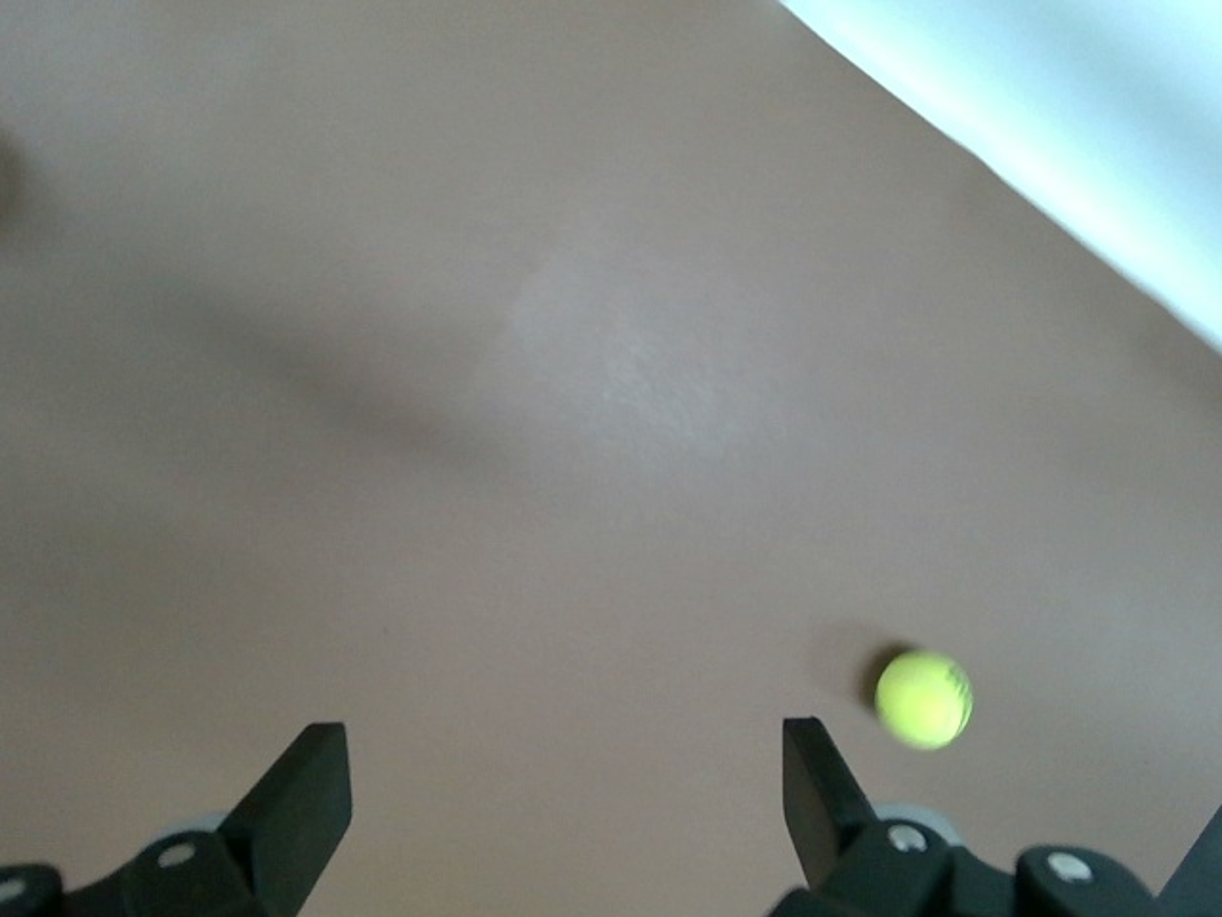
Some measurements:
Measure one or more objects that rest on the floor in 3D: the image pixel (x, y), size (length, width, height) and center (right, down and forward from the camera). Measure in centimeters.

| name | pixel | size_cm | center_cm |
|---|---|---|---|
| yellow tennis ball | [925, 700] | [6.8, 5.6, 6.1] | [22.8, 17.5, 55.6] |

